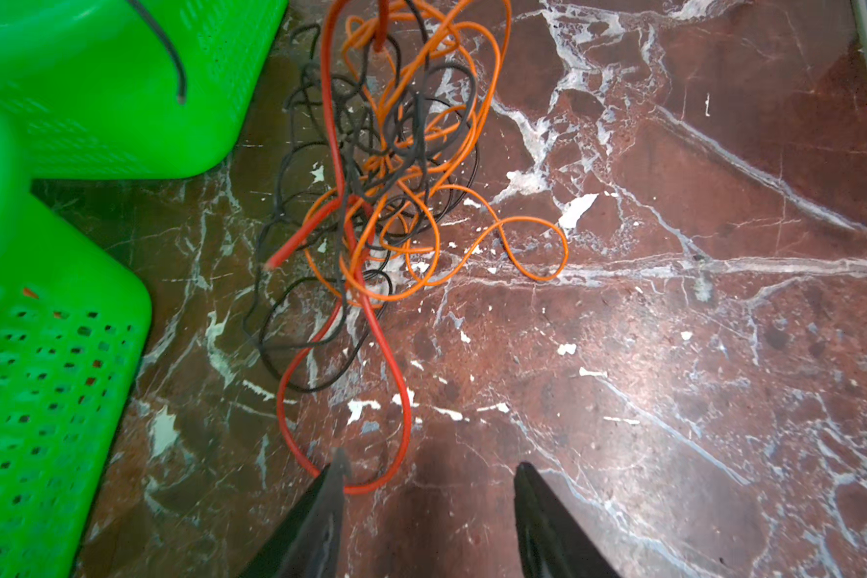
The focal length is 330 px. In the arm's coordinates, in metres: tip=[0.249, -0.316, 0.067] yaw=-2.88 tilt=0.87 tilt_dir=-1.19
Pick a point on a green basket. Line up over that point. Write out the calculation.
Green basket: pixel (53, 305)
Spot straight below the gripper: (443, 467)
Gap right in the image ≈ -0.143 m
Gap up in the image ≈ 0.056 m
Image right, in the arm's axes = (cos(yaw), sin(yaw)) = (cos(-2.88), sin(-2.88)) = (-0.966, -0.259)
Image up, in the arm's axes = (-sin(yaw), cos(yaw)) = (0.259, -0.966)
Move = gap right · image right + gap up · image up = -0.143 · (-0.966, -0.259) + 0.056 · (0.259, -0.966) = (0.153, -0.017) m
New position = tip + move = (0.249, -0.316) + (0.153, -0.017) = (0.402, -0.333) m
Length of the move = √(0.153² + (-0.017)²) = 0.154 m
Lined up to begin with (within 0.02 m)? 0.154 ≥ 0.02, so no
